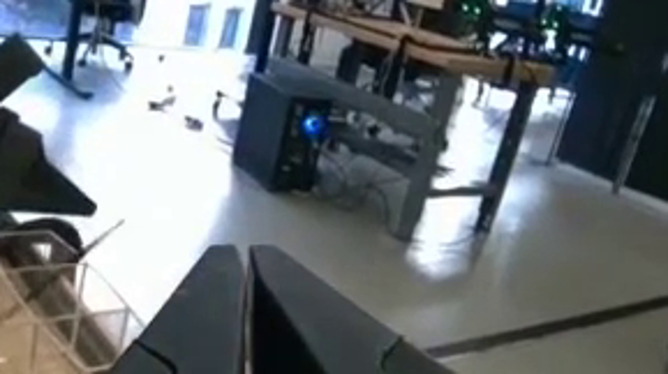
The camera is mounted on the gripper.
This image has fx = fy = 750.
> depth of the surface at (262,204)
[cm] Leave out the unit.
334.0
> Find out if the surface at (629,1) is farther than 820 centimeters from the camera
No
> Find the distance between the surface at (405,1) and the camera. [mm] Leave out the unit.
3399
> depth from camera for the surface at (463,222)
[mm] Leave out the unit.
3773
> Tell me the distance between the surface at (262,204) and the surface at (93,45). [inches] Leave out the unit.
87.5
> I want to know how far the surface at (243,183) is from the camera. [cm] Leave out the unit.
354.2
